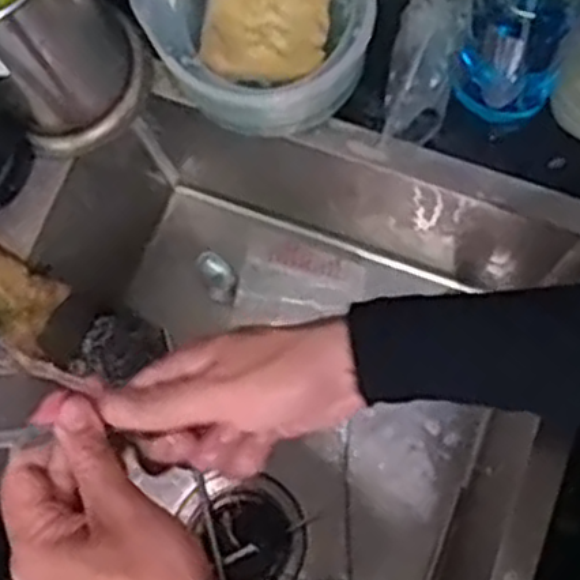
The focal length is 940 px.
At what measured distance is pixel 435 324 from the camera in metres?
0.503

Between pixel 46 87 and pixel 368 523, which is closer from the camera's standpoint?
pixel 46 87

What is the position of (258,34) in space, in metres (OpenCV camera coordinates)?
(-0.021, -0.164, 0.597)

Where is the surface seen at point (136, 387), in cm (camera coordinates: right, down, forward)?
(-7.9, 5.0, 50.4)

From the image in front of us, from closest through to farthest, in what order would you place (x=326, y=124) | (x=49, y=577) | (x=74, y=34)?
(x=49, y=577)
(x=74, y=34)
(x=326, y=124)

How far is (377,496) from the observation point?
796 mm

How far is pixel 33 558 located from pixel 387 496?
1.315 feet

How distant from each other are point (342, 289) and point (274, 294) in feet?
0.187

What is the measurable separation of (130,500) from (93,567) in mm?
37

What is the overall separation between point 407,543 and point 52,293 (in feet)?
1.168

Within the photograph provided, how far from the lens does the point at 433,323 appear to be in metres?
0.503

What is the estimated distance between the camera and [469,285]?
816mm

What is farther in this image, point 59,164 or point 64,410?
point 59,164

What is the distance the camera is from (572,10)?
49.1cm

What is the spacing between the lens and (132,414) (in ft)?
1.618

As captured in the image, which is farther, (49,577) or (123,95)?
(123,95)

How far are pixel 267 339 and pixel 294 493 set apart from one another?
0.345 m

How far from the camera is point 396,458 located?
0.799 metres

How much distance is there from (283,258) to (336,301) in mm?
57

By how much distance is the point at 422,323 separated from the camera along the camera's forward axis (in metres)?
0.504

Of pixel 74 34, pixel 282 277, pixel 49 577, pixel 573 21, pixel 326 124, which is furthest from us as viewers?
pixel 282 277

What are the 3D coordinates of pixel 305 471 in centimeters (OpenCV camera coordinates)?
(1.4, 15.2, 80.4)

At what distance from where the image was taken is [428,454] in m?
0.799
